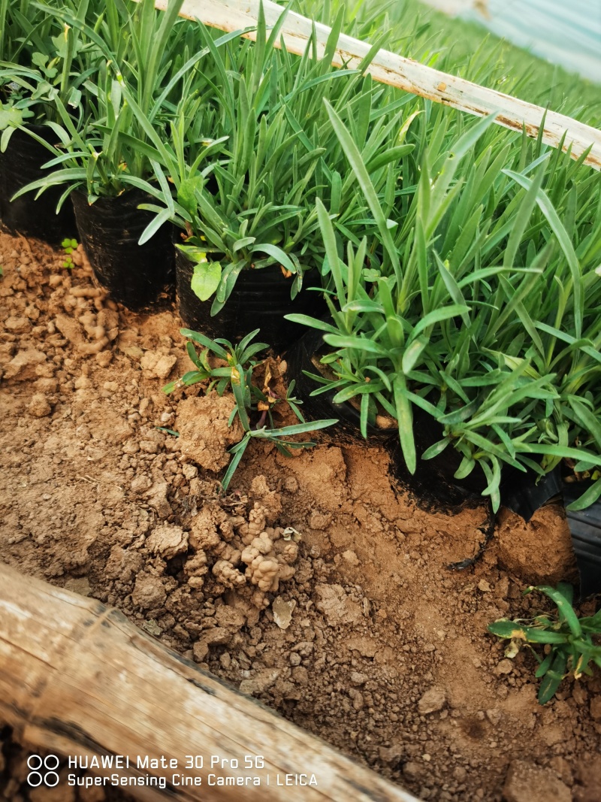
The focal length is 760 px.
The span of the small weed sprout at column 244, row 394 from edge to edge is 0.12 m.
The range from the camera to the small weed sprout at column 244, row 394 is 0.55 m.
